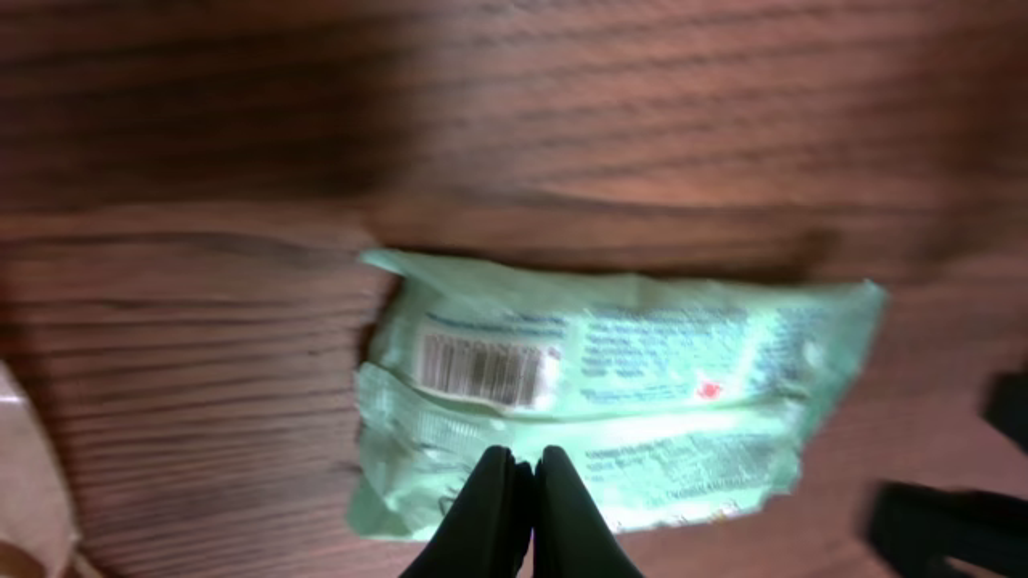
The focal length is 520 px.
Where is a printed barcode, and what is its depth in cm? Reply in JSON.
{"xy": [473, 368], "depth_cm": 10.7}
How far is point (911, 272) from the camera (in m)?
0.16
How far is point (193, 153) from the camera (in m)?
0.10
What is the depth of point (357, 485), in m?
0.14
